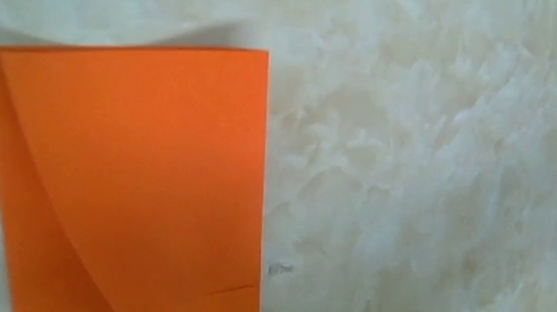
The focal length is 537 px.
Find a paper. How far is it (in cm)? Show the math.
Pixel: (136, 179)
Endpoints: (5, 233), (263, 234)
Size in the image = √((263 − 5)² + (234 − 233)²) = 258 px
Physical size ≈ 9.9 cm
Distance = focal length × physical size / size in the image = 537 × 9.9 / 258 = 20.6 cm
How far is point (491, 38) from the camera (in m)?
0.331
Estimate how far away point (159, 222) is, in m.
0.197
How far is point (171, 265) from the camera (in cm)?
20.4
